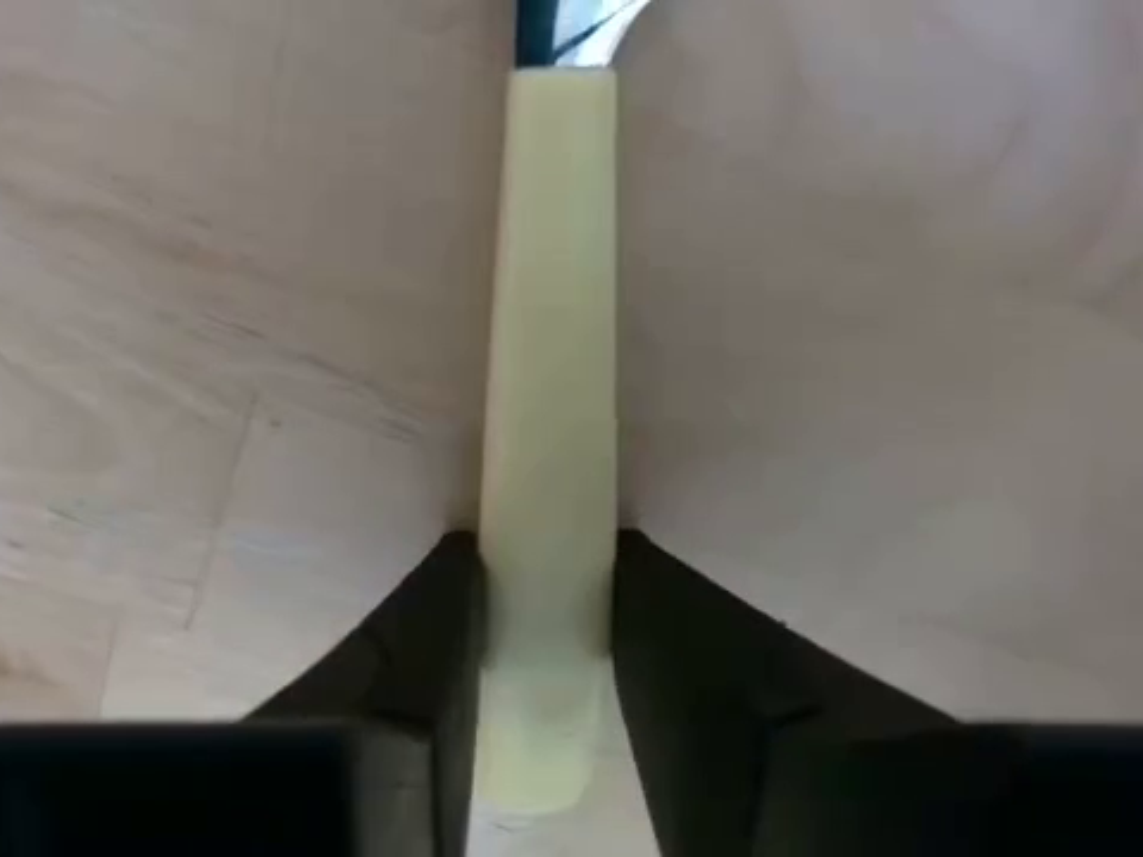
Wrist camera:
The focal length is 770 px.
(1) will need to grip the pale yellow handle, how wide is it
Use cm.
Solution: Approx. 1.4 cm.
(2) The pale yellow handle — depth? Use cm.
Solution: Approx. 8.4 cm.
